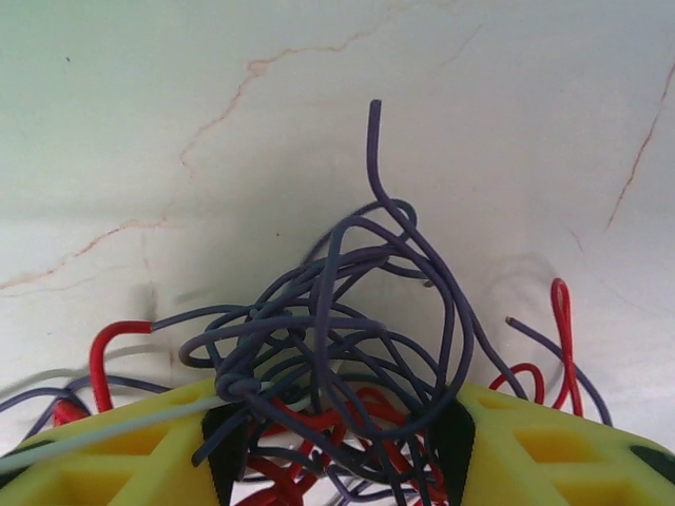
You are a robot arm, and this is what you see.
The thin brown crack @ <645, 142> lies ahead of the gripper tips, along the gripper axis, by 2 inches.
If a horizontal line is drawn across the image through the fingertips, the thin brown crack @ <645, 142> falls above it.
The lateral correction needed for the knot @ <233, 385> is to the left.
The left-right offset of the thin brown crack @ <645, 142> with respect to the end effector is 3 inches right.
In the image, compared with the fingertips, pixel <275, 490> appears lower.
